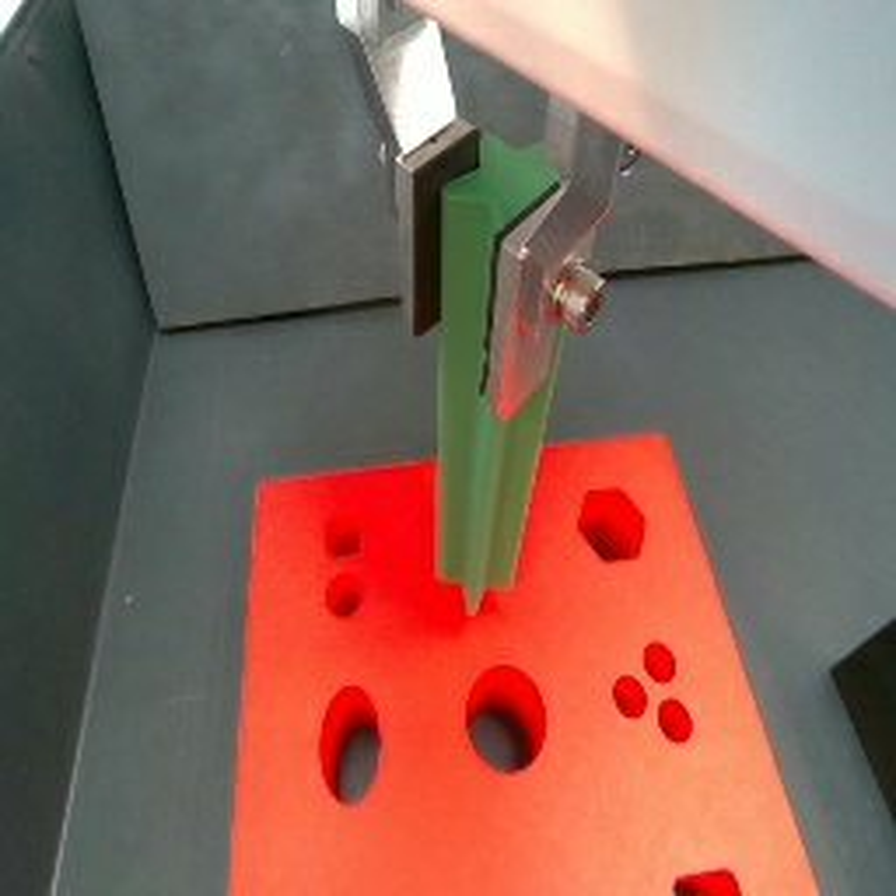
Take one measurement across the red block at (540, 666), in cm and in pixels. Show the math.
Real size ≈ 22.8 cm
Edges: (246, 666), (740, 666)
Size in the image = 740 − 246 = 494 px
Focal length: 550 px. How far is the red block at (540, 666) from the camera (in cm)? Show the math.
Depth = focal length × real size / size in the image = 550 × 22.8 / 494 = 25.4 cm
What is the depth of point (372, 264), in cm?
41.8
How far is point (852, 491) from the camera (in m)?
0.351
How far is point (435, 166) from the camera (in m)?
0.121
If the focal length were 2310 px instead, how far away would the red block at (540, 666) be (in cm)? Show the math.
Depth = focal length × real size / size in the image = 2310 × 22.8 / 494 = 106.6 cm
